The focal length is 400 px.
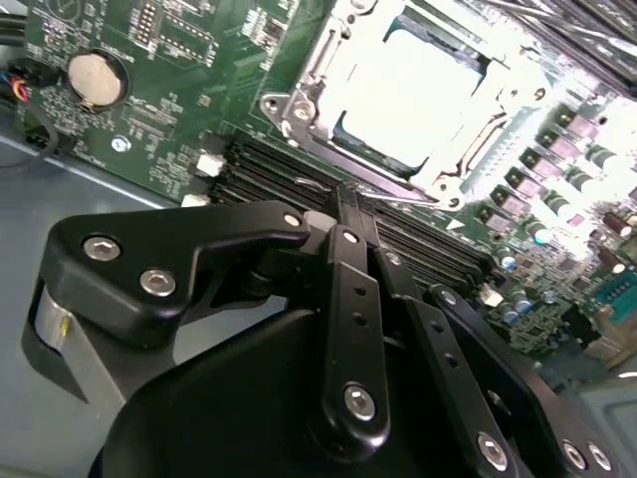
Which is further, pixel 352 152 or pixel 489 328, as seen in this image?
pixel 352 152

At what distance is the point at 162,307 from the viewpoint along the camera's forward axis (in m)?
0.068

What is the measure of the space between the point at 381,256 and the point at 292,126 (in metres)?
0.075

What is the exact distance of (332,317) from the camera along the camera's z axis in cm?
7.9

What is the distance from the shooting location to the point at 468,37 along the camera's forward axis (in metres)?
0.146

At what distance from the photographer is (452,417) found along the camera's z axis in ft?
0.223

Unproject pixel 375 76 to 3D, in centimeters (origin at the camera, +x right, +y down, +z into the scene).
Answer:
(2.2, -6.1, 15.0)

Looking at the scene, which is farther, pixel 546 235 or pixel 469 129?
pixel 546 235

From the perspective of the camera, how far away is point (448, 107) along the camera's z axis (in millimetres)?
156

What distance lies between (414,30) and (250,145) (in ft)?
0.256

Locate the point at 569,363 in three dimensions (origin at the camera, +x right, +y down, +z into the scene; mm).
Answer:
(143, 72, 221)

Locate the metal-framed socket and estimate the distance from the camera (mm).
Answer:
[300,111], 160 mm

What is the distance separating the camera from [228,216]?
0.100m

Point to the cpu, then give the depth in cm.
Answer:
(423, 89), 15.2 cm

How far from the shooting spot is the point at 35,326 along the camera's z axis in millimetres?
77

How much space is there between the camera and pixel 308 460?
0.058 meters

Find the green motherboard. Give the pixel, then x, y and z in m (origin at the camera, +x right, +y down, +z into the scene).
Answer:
(180, 111), at (-0.057, -0.053, 0.166)

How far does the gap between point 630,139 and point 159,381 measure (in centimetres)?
20.3

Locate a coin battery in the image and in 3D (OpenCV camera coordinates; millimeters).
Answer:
(96, 76), at (-87, -63, 153)

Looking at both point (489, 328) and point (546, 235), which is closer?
point (489, 328)

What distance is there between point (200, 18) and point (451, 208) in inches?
5.23
